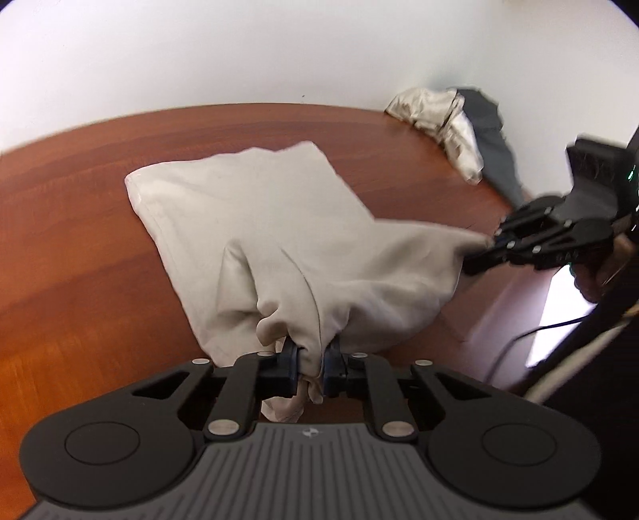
**How far would I have to move to get from the surface at column 136, row 372 to the surface at column 368, row 381 in a straight line, in inches? No need to be exact.**
8

**Any idea how far the surface at column 293, row 123 is from the surface at column 522, row 283, in inches? No need to be exact.**
22

**What's the additional depth of the surface at column 136, row 372 compared with the surface at column 368, row 381, in inches? No need to be exact.**
4

**Which is the far one, the surface at column 96, row 266 or the surface at column 270, row 65?**
surface at column 270, row 65

**The surface at column 463, row 169 and the surface at column 293, row 123: which of them is farther from the lens?**
surface at column 463, row 169

**How far is the surface at column 522, row 283 from where the picture was taken, in inches? No need to be exact.**
18

